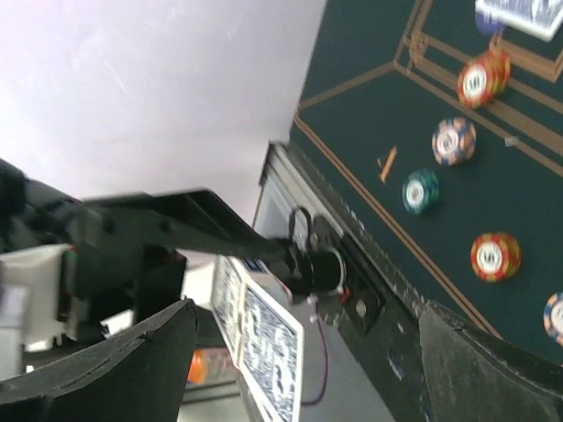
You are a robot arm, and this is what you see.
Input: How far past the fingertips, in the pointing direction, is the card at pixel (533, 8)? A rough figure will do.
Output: approx. 298 mm
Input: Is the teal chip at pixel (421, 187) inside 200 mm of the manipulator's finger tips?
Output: no
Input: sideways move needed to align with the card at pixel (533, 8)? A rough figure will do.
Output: 184 mm right
